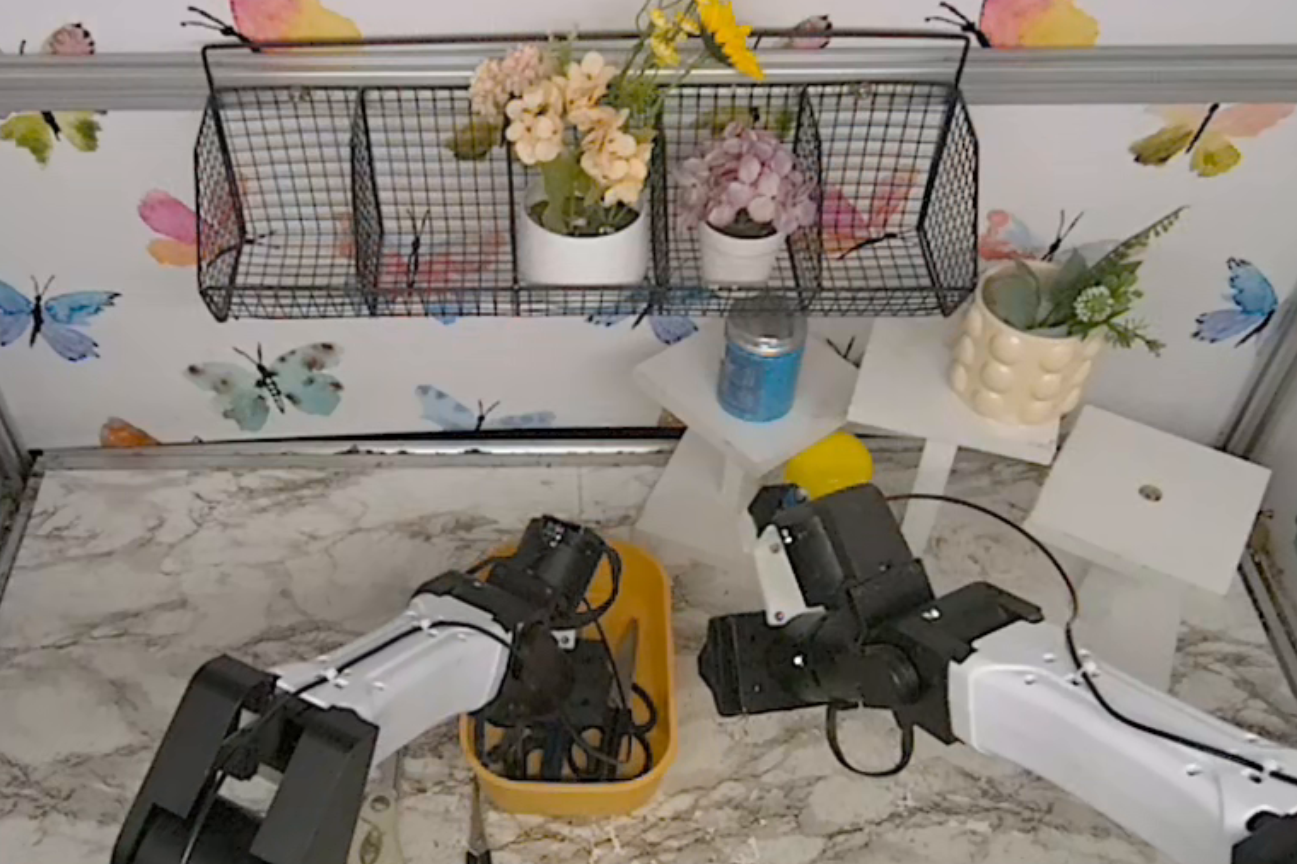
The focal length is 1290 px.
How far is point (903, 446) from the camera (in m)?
1.074
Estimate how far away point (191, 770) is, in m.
0.598
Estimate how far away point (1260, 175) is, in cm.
103.4
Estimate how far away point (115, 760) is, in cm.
102.7
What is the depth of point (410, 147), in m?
0.982
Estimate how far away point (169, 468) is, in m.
1.259
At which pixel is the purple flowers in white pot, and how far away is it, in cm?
(743, 190), 89.6 cm
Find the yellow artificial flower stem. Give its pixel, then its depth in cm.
(695, 0), 83.3 cm
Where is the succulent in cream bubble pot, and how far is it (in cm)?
(1031, 335), 87.5 cm
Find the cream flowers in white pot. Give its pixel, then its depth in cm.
(579, 137), 82.2 cm
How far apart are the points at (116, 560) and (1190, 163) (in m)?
0.973
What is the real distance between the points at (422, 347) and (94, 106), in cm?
34.0
